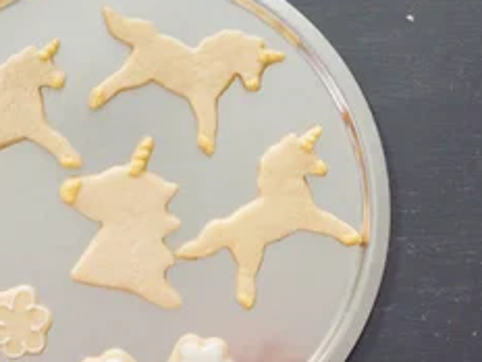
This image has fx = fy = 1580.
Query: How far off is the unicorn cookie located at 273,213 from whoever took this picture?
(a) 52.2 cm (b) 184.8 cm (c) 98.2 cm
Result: c
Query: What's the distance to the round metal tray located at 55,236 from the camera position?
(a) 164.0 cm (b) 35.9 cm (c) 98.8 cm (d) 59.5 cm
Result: c
